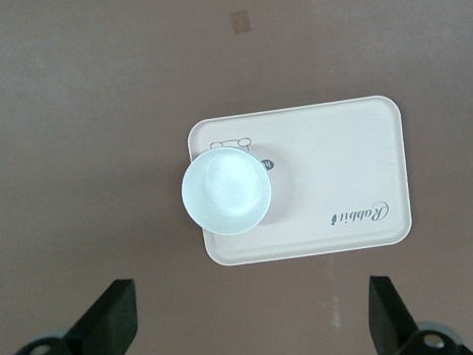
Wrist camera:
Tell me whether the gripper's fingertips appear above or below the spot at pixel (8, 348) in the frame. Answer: The gripper's fingertips appear above the spot at pixel (8, 348) in the frame.
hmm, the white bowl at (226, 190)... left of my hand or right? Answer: Left, no doubt.
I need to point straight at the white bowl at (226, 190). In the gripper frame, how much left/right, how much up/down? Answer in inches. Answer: Move 2.6 inches left and 2.0 inches down.
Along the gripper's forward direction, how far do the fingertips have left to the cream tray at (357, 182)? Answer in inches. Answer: About 16.1 inches.
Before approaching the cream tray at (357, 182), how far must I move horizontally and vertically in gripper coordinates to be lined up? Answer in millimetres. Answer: You'd move 124 millimetres right and 42 millimetres down.
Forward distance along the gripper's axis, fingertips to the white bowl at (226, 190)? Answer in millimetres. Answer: Looks like 396 millimetres.
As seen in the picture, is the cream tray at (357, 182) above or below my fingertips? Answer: In the picture, the cream tray at (357, 182) is above the fingertips.
